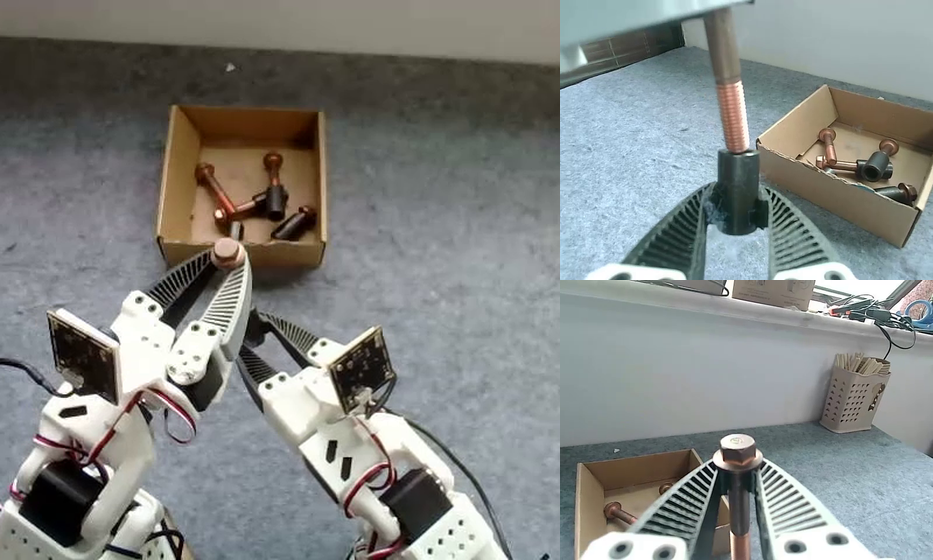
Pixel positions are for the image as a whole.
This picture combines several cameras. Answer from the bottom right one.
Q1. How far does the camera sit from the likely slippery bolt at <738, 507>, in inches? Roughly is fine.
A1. 5

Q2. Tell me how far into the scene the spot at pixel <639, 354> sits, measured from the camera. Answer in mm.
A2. 432

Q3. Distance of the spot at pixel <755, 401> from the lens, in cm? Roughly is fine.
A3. 59

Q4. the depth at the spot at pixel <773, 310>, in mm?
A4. 488

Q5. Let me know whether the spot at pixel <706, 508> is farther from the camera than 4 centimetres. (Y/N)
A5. Y

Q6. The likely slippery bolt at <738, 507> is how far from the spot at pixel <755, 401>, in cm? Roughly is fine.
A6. 47

